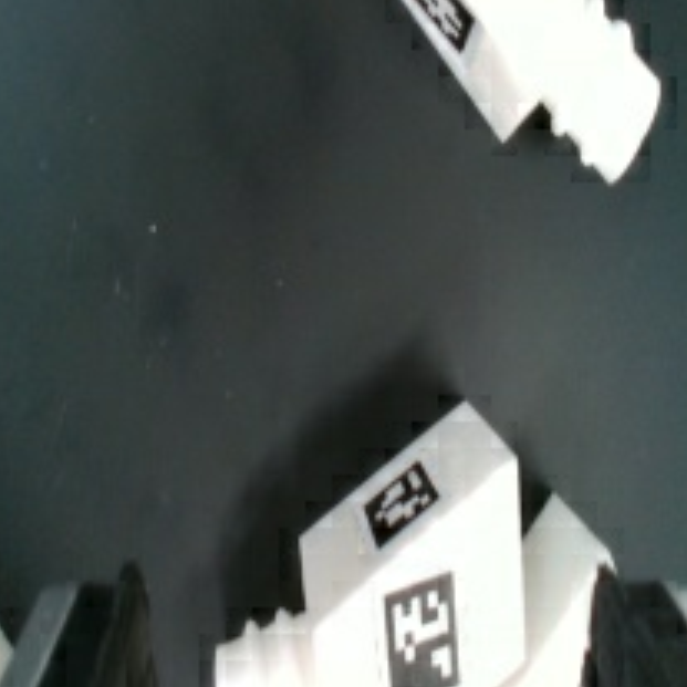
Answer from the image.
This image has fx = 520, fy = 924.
<question>Not the pixel distance, the real one: how far is the point at (177, 555) from the point at (333, 652)? No need to be exact.</question>
<answer>0.06 metres</answer>
<question>What's the depth to the point at (137, 297)? No need to be exact.</question>
<answer>0.16 metres</answer>
<question>is the point at (333, 652) further away than 0.06 metres from cam
Return a boolean.</question>
<answer>true</answer>
<question>What depth does the camera see the point at (230, 101) at? No need to be exact.</question>
<answer>0.16 metres</answer>
<question>At what distance from the camera does the point at (466, 230) appear? No need to be exact.</question>
<answer>0.17 metres</answer>
<question>Estimate the distance between the camera and the point at (655, 18). No need to be exact.</question>
<answer>0.18 metres</answer>
